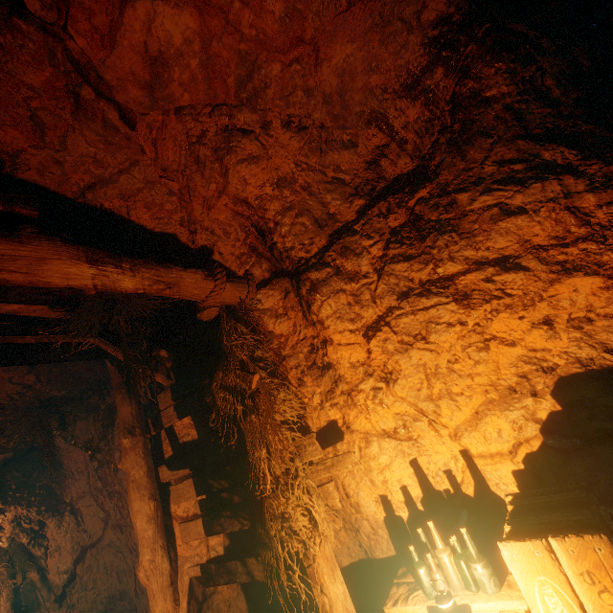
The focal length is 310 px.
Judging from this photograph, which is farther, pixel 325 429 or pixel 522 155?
pixel 325 429

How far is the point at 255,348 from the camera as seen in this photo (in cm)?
334

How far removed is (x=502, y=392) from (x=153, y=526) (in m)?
4.64

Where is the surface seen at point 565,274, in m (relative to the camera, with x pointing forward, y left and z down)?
(2.36, -1.99, -0.25)

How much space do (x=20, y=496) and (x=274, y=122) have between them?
8.58 m

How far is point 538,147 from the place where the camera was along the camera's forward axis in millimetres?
2371

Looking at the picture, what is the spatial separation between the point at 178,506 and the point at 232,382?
102 inches

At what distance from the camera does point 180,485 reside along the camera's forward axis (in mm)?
4266

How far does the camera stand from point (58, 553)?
6.59m

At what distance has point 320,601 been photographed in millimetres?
2740

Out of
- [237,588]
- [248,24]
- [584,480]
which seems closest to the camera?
[248,24]

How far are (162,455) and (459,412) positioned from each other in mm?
4290

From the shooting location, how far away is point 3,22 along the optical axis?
1543mm

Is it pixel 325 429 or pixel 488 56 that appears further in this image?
pixel 325 429

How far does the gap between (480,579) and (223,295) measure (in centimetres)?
314

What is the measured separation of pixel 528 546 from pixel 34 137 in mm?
4094

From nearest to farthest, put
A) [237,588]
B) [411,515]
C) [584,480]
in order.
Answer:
1. [584,480]
2. [411,515]
3. [237,588]

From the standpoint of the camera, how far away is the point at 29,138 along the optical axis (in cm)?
202

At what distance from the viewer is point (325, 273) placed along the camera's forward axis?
3.13 m

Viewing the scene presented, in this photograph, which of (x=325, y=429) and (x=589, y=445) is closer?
(x=589, y=445)

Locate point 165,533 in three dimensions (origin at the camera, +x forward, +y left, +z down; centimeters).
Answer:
(423, 195, 314)

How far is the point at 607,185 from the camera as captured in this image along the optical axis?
2.20 meters

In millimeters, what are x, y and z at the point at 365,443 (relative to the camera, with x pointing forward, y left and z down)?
(3182, -611, 1427)
